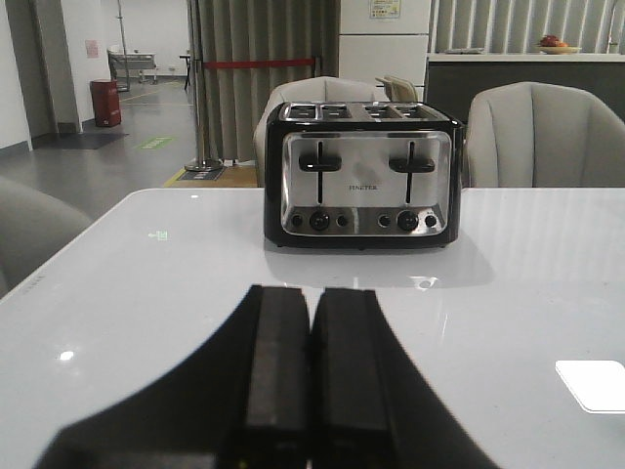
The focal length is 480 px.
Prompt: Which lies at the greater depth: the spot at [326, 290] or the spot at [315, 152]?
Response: The spot at [315, 152].

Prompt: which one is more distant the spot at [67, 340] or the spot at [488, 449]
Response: The spot at [67, 340].

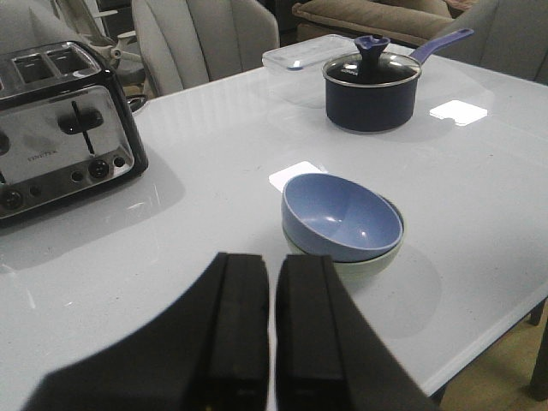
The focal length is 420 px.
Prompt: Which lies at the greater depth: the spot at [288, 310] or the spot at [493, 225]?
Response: The spot at [493, 225].

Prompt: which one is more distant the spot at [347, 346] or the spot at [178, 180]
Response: The spot at [178, 180].

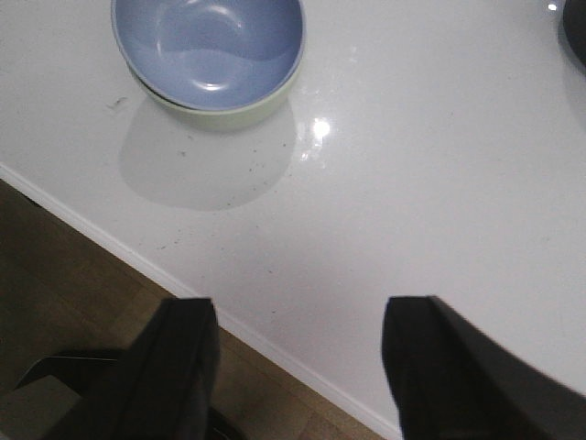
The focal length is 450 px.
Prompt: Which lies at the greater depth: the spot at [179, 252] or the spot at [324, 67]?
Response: The spot at [324, 67].

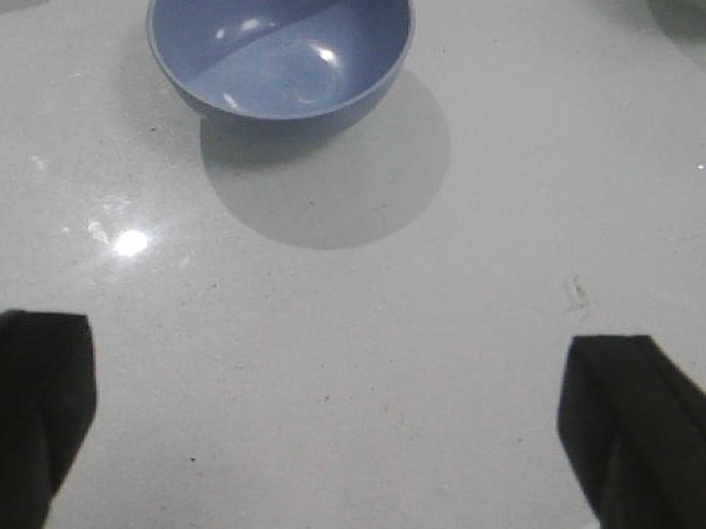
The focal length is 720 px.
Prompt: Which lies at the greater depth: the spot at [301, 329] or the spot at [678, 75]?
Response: The spot at [678, 75].

